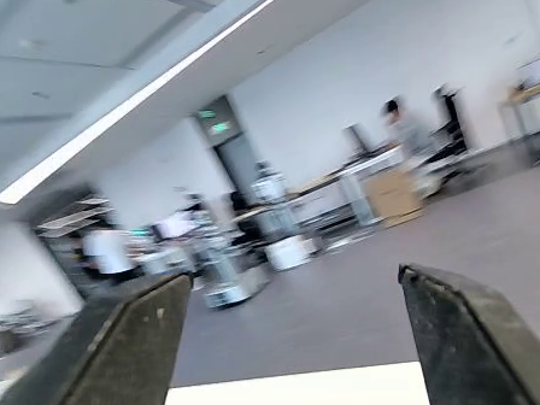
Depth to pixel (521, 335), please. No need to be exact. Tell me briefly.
Maybe 55 mm.
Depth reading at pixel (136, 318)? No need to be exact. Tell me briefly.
70 mm.
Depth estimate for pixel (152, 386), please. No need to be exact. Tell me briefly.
Its depth is about 73 mm.
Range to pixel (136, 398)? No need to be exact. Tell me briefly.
68 mm from the camera.
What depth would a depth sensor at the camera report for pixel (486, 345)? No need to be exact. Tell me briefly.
55 mm from the camera.
